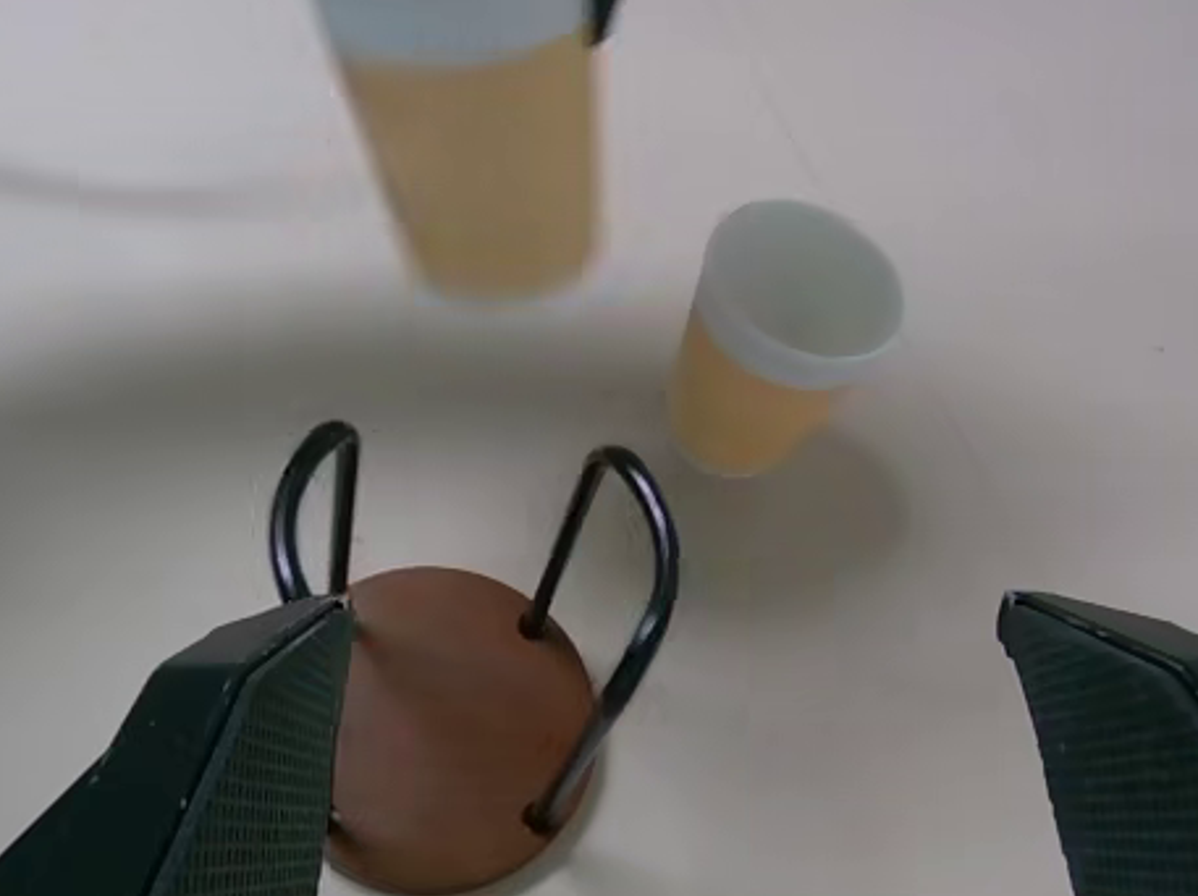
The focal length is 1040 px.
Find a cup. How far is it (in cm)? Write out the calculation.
Location: (777, 247)
Edges: (677, 436), (850, 228)
Apparent size = √((850 − 677)² + (436 − 228)²) = 271 px
True size ≈ 9.6 cm
Distance from the camera = focal length × true size / apparent size = 1040 × 9.6 / 271 = 36.8 cm
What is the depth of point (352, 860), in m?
0.296
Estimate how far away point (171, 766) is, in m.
0.067
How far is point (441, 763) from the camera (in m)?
0.316
